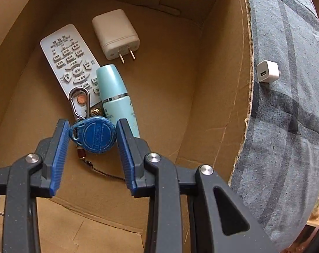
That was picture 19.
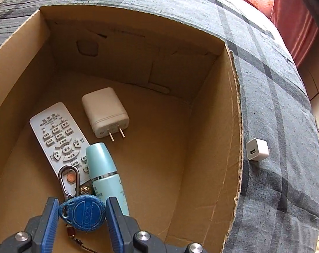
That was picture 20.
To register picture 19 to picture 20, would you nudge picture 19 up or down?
Down.
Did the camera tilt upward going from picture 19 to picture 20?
Yes.
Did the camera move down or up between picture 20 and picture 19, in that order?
Down.
